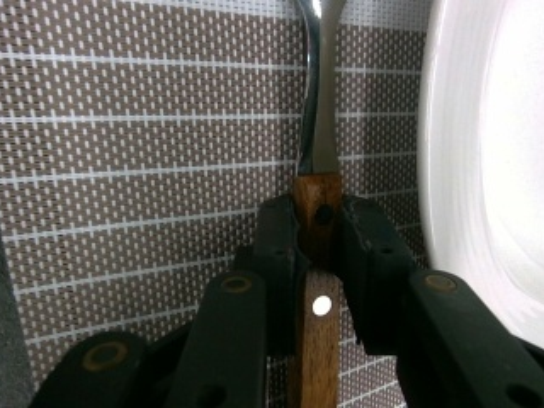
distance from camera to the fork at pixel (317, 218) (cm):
8.5
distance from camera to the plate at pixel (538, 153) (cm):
13.8
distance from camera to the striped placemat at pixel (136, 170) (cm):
8.9
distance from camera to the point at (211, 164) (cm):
9.6
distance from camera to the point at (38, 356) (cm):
9.0
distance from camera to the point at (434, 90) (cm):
7.3
